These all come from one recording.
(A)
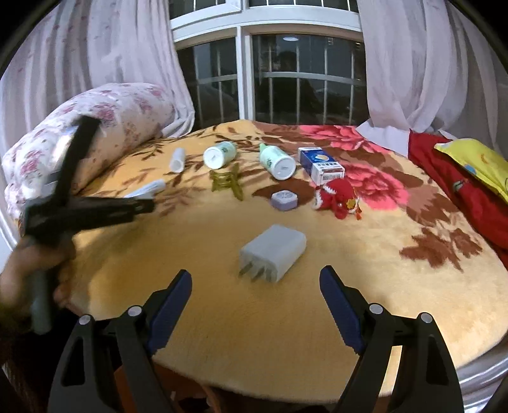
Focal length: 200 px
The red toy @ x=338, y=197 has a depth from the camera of 9.3 inches.
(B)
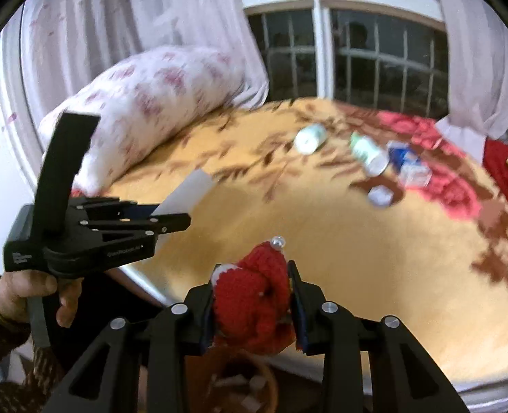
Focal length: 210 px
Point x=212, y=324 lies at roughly 3.1 inches from the camera.
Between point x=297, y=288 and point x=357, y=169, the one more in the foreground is point x=297, y=288.
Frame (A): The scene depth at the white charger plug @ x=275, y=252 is 6.1 inches.
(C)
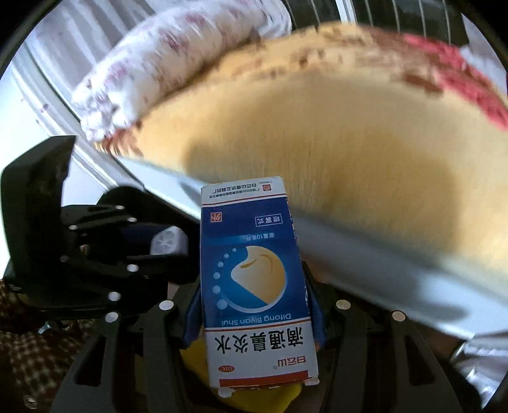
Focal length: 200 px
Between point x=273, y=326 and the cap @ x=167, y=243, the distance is 4.7 inches.
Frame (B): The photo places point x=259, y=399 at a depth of 14.5 inches.
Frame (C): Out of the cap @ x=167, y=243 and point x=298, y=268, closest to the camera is point x=298, y=268.
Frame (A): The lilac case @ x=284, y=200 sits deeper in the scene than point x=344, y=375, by 7.0 inches.
